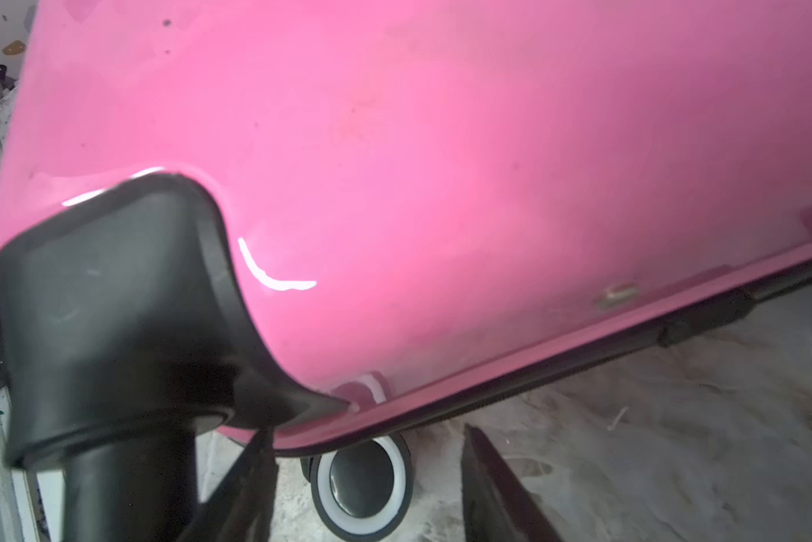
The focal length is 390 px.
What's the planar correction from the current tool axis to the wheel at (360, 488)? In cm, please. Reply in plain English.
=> Aligning the claw with the wheel at (360, 488) in the gripper's own frame takes 0.5 centimeters left and 14.6 centimeters down.
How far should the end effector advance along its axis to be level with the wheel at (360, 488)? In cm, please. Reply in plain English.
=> Measured along the approach axis, the fingertips are short of the wheel at (360, 488) by 8.1 centimeters.
